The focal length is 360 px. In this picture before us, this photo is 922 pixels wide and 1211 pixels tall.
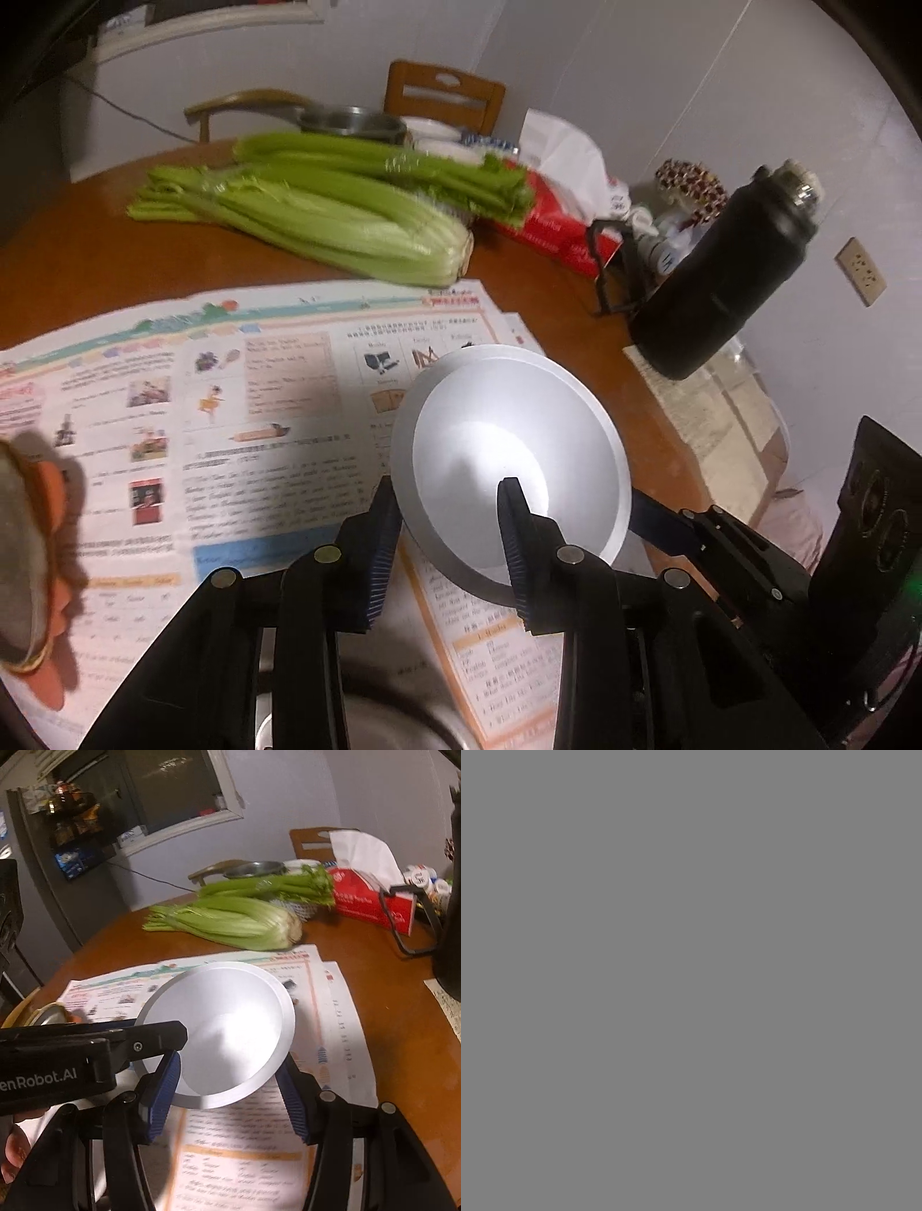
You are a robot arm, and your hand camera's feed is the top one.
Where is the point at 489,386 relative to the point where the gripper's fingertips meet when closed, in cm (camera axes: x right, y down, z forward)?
(1.6, -3.8, 3.1)

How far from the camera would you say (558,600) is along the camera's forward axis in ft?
0.23

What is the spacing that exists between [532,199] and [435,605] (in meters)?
0.33

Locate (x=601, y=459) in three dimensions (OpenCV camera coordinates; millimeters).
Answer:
(68, 30, 155)

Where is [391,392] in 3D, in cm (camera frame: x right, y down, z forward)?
(-4.3, -0.2, 23.7)

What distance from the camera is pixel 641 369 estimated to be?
0.36 m

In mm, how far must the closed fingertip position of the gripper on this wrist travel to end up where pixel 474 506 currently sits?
32

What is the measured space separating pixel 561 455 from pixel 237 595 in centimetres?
15.0

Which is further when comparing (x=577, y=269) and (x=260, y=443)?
(x=577, y=269)

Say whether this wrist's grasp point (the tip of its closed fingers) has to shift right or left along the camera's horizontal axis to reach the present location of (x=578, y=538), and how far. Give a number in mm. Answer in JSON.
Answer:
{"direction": "right", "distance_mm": 56}

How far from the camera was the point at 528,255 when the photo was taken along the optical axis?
0.40 meters

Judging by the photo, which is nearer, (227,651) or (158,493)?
(227,651)

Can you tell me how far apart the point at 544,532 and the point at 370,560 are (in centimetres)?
4.6

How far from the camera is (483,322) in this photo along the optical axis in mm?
304

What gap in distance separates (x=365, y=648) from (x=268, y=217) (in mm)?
320

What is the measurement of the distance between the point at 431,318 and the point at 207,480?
0.674ft

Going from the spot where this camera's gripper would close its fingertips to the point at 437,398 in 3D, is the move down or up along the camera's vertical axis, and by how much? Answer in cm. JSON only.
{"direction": "up", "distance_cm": 3.3}

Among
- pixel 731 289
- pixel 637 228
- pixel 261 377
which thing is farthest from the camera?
pixel 637 228

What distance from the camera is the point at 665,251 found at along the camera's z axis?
43.4 cm

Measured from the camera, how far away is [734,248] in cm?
24.1

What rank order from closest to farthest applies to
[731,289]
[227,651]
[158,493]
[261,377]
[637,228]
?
[227,651] → [158,493] → [261,377] → [731,289] → [637,228]

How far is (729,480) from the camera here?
0.31m

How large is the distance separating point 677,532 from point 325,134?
512 mm

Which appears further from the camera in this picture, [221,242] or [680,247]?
[680,247]

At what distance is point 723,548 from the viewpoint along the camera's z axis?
0.367ft

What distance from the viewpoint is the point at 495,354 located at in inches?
5.97

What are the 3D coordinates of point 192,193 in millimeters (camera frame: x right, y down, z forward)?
(-264, -202, 240)
